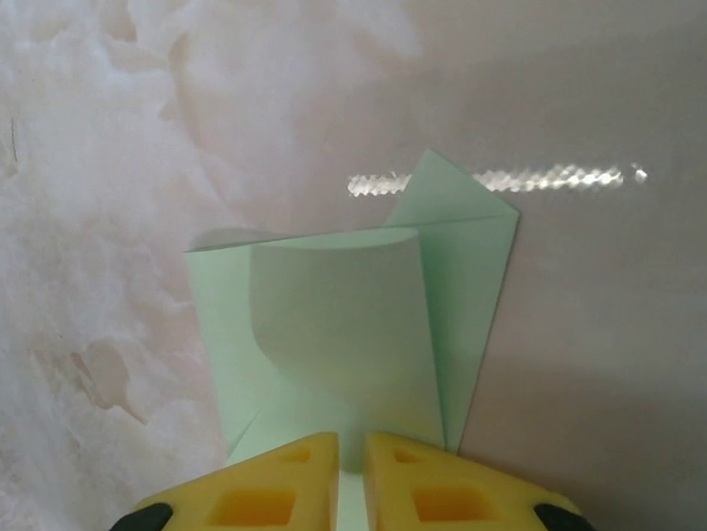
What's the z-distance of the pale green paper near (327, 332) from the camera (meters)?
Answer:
Close to 0.093 m.
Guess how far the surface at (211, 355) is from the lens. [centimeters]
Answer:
It's roughly 11.6 cm from the lens.
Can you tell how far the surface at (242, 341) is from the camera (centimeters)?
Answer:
About 10.8 cm from the camera.
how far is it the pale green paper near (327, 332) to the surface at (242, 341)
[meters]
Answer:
Around 0.026 m, point to point.
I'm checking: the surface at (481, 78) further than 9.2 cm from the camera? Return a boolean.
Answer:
false
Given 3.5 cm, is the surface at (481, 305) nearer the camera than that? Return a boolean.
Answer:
false
